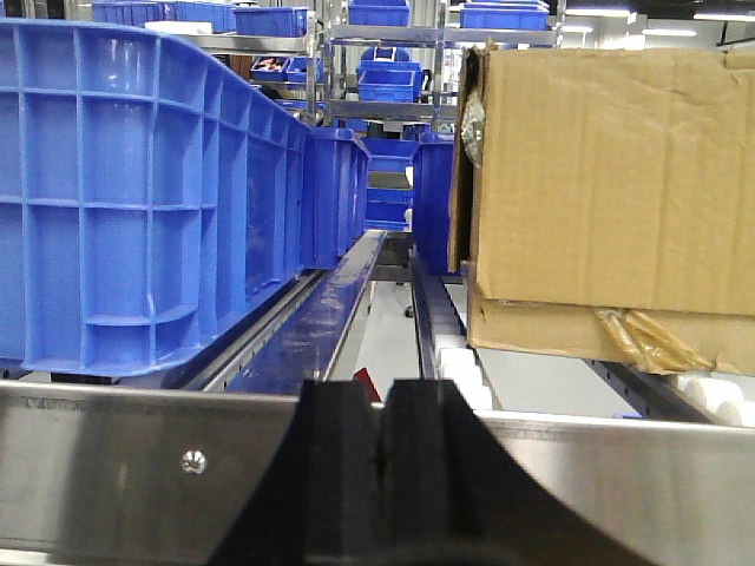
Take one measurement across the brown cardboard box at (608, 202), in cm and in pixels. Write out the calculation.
Physical size ≈ 19.4 cm
Opposite edges: (608, 50), (608, 360)
Size in the image = 360 - 50 = 310 px
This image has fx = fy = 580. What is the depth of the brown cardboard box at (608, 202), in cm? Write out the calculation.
Distance = focal length × physical size / size in the image = 580 × 19.4 / 310 = 36.3 cm
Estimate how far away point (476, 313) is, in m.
0.386
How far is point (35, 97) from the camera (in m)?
0.263
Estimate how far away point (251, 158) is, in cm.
42.9
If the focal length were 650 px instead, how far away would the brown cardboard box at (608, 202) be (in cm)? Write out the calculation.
Distance = focal length × physical size / size in the image = 650 × 19.4 / 310 = 40.7 cm
